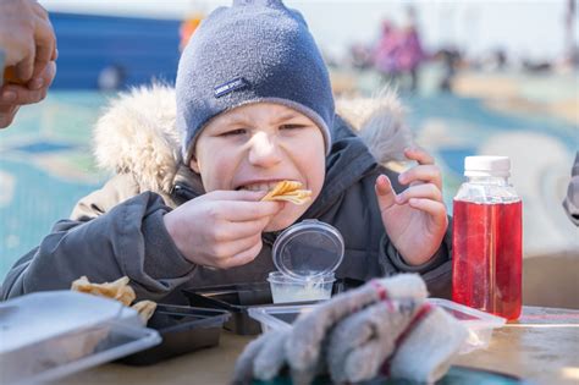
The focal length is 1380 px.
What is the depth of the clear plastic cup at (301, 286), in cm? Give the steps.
Edge pixels: (267, 280), (334, 280)
Actual span: about 6.7 cm
Span in the image = 334 - 267 = 67 px
Distance from the camera = focal length * actual span / span in the image = 1380 * 6.7 / 67 = 138.0 cm
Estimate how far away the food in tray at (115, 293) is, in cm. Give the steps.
Edge pixels: (80, 277), (154, 312)
Actual span: about 7.4 cm
Span in the image = sqrt((154 - 80)^2 + (312 - 277)^2) = 82 px
Distance from the camera = focal length * actual span / span in the image = 1380 * 7.4 / 82 = 124.5 cm
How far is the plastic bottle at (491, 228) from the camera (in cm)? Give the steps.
Edge pixels: (487, 155), (487, 312)
Actual span: about 15.1 cm
Span in the image = 312 - 155 = 157 px
Distance from the camera = focal length * actual span / span in the image = 1380 * 15.1 / 157 = 132.7 cm
